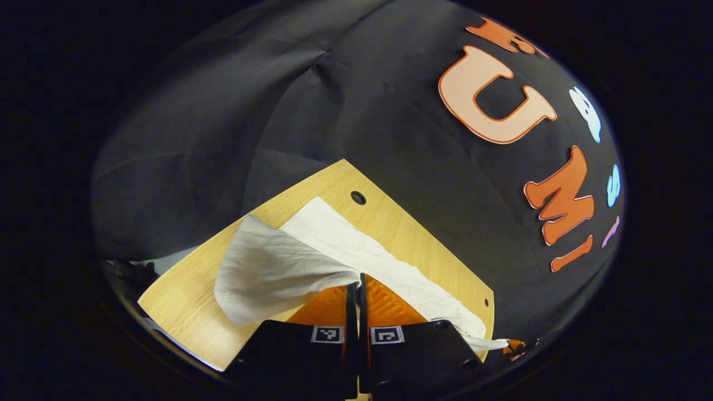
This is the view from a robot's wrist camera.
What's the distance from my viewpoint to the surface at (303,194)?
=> It's about 43.9 centimetres away.
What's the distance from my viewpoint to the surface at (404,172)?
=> It's about 60.5 centimetres away.
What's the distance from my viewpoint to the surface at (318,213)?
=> It's about 40.7 centimetres away.
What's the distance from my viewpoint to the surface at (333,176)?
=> It's about 56.9 centimetres away.
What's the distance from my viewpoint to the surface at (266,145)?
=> It's about 52.6 centimetres away.
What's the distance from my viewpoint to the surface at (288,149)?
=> It's about 58.0 centimetres away.
